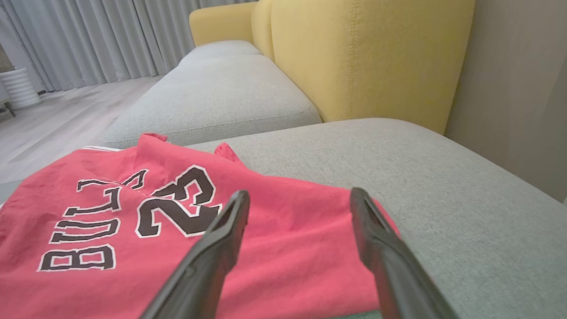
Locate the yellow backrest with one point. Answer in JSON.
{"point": [367, 41]}
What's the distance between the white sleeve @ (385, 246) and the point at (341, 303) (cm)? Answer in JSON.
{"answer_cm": null}
